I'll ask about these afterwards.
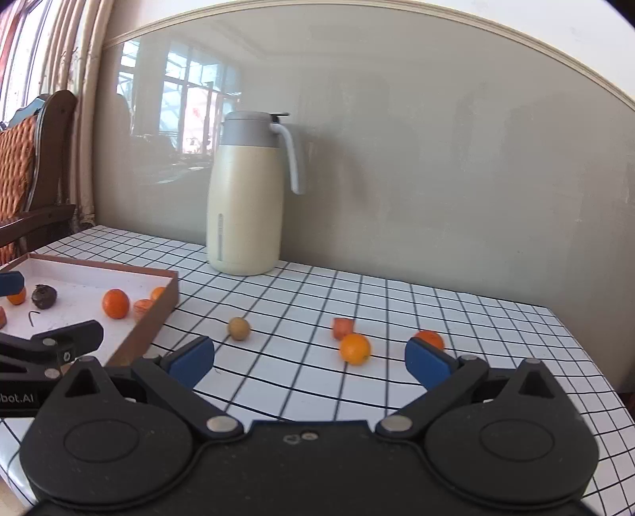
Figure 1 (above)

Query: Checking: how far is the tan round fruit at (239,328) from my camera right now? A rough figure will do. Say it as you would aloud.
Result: thirteen inches
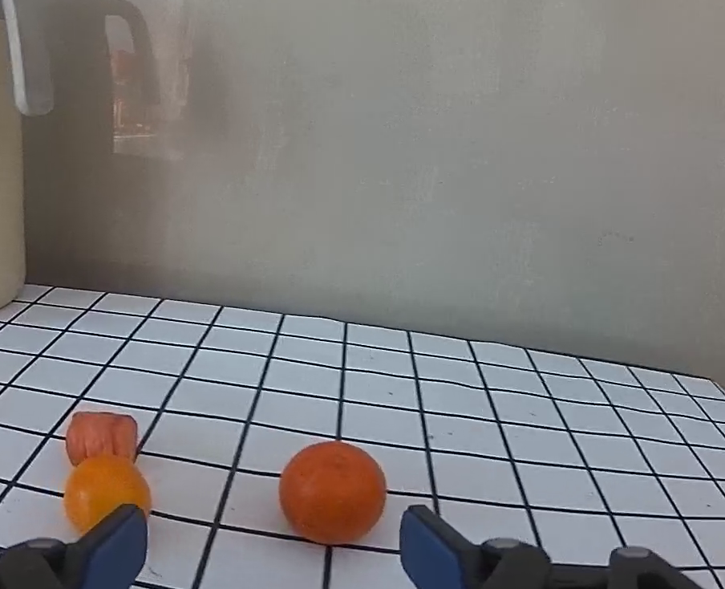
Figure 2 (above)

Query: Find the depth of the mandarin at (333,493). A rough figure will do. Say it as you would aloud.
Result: eight inches
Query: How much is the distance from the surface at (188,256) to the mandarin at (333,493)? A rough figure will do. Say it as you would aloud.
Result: twelve inches
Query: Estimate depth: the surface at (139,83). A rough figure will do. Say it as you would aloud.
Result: seventeen inches
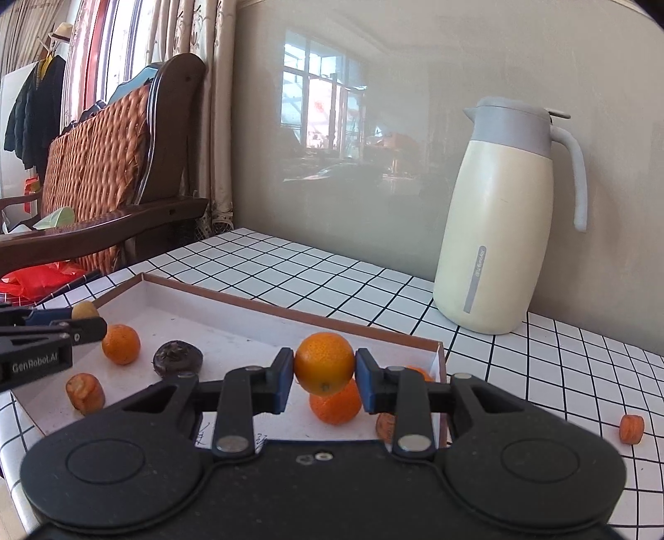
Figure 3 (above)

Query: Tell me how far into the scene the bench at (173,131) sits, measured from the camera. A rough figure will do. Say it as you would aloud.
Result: twenty-two inches
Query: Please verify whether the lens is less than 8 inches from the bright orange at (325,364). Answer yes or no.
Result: yes
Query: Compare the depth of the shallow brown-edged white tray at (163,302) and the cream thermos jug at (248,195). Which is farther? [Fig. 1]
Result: the cream thermos jug
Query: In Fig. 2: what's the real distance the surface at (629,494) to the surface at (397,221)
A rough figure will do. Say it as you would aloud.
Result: eleven inches
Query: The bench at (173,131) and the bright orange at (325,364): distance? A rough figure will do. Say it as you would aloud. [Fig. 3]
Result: twenty-five inches
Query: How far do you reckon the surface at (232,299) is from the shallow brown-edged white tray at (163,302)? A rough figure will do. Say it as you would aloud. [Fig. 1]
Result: five inches
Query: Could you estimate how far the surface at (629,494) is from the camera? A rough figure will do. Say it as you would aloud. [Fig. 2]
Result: twelve inches
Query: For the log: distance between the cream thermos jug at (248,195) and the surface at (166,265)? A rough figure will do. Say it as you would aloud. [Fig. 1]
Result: eight inches
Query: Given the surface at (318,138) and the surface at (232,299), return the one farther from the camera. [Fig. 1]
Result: the surface at (318,138)
